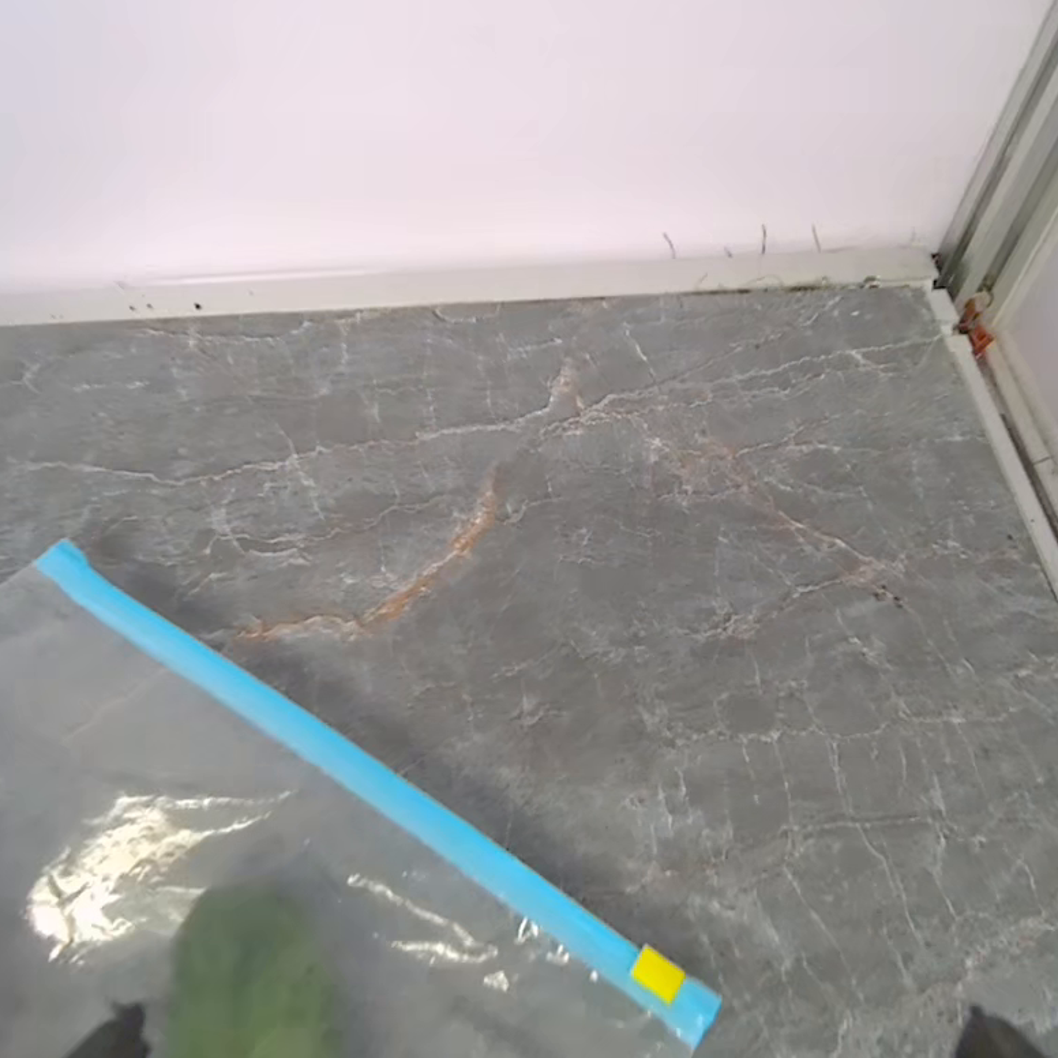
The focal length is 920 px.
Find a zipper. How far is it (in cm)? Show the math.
Position in the image: (363, 776)
Opposite edges: (50, 550), (709, 1025)
Apparent size = √((709 − 50)² + (1025 − 550)²) = 812 px
Physical size ≈ 27.0 cm
Distance = focal length × physical size ÷ apparent size = 920 × 27.0 ÷ 812 = 30.6 cm
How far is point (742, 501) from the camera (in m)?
0.374
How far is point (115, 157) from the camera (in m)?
0.394
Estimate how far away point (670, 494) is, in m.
0.375
